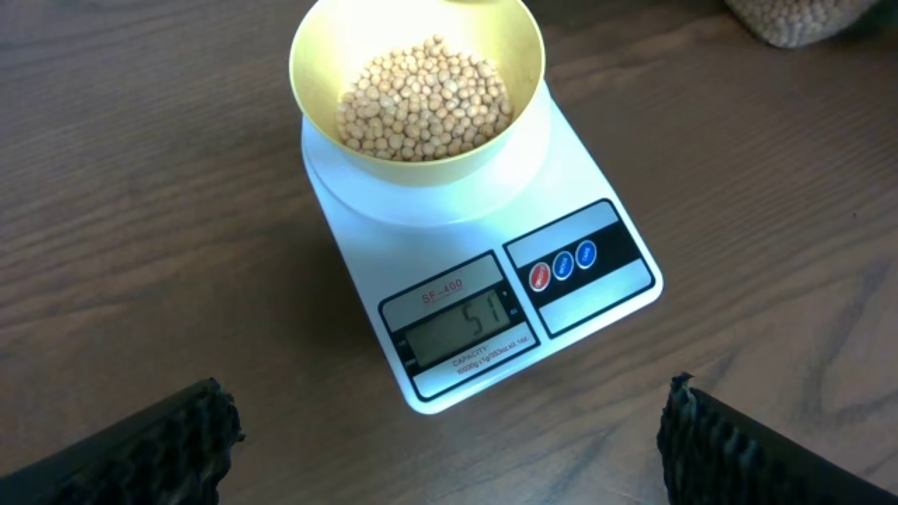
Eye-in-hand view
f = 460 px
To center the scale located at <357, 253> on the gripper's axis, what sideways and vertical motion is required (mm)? The gripper should go 50 mm left and 34 mm down.
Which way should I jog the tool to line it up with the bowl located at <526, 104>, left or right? I'd say right.
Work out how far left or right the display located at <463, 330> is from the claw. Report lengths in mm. Best guess: 6 mm right.
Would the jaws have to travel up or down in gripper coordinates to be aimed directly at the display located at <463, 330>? Go down.
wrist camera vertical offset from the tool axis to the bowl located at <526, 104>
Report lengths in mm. Shift 42 mm up to line up.
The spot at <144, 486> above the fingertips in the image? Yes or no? No.
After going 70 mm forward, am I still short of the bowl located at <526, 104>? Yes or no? Yes.
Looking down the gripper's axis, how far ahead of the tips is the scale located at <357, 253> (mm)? About 146 mm, forward only.
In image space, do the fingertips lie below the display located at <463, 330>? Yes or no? Yes.
